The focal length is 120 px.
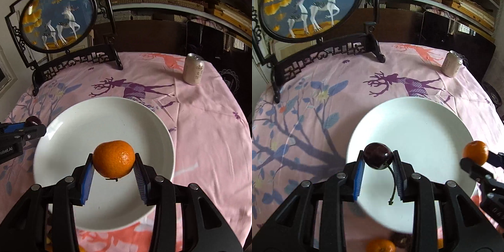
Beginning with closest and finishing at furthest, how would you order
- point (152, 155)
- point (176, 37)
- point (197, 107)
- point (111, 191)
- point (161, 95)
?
point (111, 191) → point (152, 155) → point (197, 107) → point (161, 95) → point (176, 37)

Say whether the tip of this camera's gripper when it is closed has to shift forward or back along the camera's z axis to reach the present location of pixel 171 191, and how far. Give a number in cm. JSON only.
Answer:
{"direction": "back", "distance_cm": 6.6}

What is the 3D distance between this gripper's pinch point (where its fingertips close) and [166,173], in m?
0.08

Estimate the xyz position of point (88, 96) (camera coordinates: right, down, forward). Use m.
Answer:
(-0.103, -0.081, 0.310)

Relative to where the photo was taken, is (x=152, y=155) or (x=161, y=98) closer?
(x=152, y=155)

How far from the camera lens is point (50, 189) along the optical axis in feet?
0.20

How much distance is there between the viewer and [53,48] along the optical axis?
321 mm

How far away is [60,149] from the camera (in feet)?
0.71

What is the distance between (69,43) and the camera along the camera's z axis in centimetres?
33.2

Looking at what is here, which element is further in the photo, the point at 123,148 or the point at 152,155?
the point at 152,155

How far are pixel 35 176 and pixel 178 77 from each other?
18.25 inches

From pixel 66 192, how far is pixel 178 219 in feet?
0.58

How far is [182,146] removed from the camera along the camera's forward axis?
0.678ft

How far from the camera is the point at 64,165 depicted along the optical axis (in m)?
0.20

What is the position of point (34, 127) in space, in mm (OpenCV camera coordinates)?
(-125, 2, 129)

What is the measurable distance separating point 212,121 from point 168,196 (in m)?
0.25

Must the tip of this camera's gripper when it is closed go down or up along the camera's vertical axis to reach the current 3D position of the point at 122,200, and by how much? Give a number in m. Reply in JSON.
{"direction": "down", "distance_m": 0.077}

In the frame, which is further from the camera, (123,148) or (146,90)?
(146,90)

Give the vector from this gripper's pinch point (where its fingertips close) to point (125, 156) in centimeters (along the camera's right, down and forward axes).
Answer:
(1.1, -1.1, -2.8)

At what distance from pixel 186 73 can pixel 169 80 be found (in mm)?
63

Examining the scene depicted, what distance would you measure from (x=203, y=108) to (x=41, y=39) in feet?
1.88

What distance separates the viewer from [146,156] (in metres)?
0.20

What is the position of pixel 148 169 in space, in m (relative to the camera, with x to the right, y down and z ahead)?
(0.018, 0.035, 0.089)

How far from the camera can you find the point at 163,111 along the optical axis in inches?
10.05

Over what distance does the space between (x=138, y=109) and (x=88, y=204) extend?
197mm

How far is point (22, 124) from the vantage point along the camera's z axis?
0.439ft

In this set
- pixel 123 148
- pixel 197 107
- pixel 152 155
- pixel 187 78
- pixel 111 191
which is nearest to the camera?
pixel 123 148
